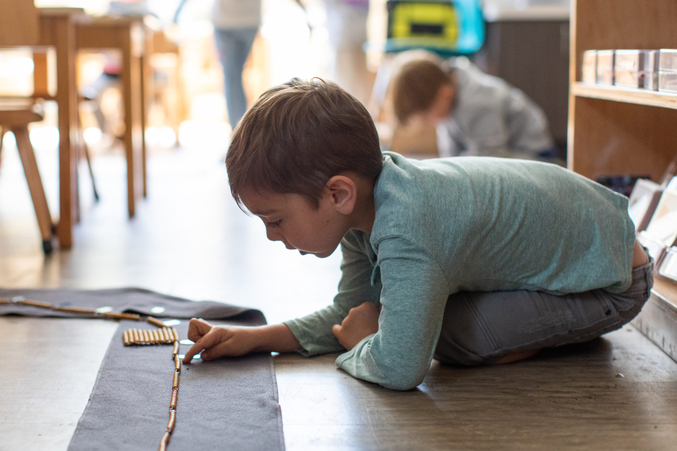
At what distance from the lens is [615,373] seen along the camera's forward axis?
1.22 metres

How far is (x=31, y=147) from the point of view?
2.13 meters

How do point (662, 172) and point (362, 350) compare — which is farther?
point (662, 172)

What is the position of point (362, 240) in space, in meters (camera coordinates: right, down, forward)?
(0.04, 0.02, 1.26)

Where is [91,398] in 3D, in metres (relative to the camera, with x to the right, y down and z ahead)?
(-0.35, 0.25, 1.09)

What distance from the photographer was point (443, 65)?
10.6 feet

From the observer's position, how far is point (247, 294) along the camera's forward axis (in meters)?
1.68

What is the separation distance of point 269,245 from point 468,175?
3.71ft

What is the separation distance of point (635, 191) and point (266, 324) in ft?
3.00

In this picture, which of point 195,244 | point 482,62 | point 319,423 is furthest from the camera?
point 482,62

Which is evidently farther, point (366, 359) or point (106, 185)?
point (106, 185)

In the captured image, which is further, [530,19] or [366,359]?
[530,19]

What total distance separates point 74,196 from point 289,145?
1.45 metres

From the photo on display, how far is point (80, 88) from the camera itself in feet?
18.0

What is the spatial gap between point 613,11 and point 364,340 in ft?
3.54

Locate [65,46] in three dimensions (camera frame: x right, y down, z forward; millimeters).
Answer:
(-764, -501, 2134)

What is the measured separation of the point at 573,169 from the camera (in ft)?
6.08

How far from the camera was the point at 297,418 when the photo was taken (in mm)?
1042

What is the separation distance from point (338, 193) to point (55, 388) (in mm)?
523

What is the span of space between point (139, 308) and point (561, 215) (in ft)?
2.79

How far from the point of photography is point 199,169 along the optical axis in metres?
3.92

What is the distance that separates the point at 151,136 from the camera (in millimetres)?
5667

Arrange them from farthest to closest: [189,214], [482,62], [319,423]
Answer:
[482,62], [189,214], [319,423]
